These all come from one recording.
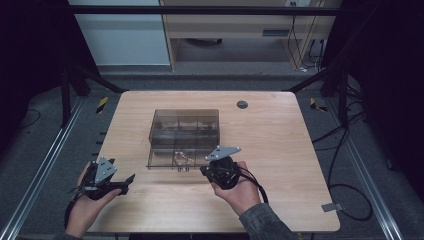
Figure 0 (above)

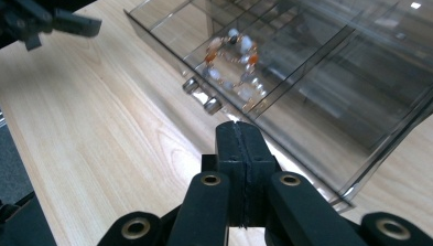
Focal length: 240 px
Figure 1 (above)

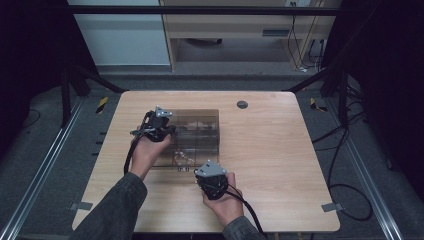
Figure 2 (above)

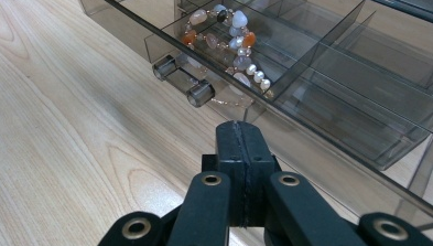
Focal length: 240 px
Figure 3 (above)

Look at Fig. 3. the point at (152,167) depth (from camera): 0.172 m.
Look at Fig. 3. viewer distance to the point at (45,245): 0.136 m.
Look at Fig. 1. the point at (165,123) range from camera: 0.257 m.
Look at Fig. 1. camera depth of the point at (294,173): 0.074 m.
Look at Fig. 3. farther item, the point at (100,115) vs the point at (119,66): The point at (119,66).
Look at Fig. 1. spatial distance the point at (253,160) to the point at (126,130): 0.209 m.
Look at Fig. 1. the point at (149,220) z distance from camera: 0.058 m.
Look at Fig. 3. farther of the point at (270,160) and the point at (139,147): The point at (139,147).
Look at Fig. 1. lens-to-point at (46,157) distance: 0.247 m.
